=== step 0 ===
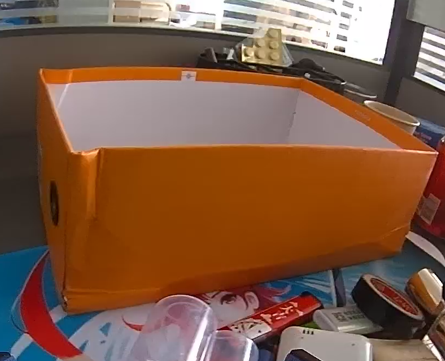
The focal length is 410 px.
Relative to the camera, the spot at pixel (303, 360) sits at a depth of eleven centimetres.
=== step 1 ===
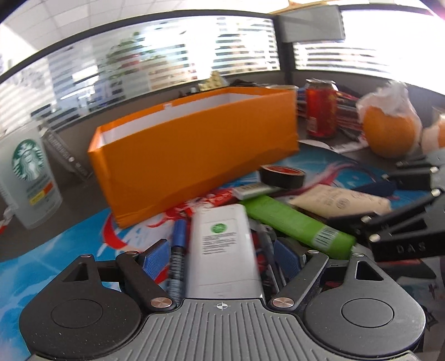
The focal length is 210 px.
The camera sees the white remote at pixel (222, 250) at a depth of sixteen centimetres.
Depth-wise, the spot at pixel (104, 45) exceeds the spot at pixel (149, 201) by eleven centimetres.
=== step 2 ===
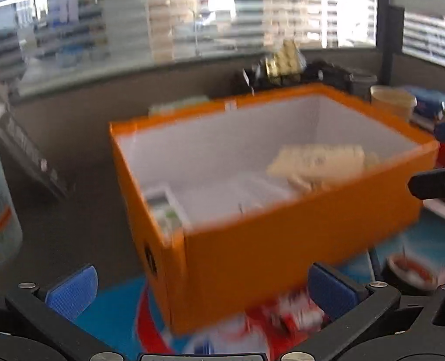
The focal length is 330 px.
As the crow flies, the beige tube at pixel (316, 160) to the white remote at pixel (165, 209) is sixteen centimetres.
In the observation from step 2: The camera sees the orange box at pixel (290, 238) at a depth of twenty-two centimetres.
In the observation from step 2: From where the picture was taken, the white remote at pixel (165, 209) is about thirty-three centimetres away.
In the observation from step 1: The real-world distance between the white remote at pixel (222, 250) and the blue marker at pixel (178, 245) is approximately four centimetres.
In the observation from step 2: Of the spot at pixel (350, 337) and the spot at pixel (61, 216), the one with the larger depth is the spot at pixel (61, 216).
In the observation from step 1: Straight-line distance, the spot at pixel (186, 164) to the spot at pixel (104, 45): forty-one centimetres.
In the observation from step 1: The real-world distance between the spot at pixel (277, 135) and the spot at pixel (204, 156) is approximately twelve centimetres.
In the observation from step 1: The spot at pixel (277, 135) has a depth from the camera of twenty-eight centimetres.
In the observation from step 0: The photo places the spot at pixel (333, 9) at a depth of sixty centimetres.
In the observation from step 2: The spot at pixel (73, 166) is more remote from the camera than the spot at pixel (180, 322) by twenty-three centimetres.
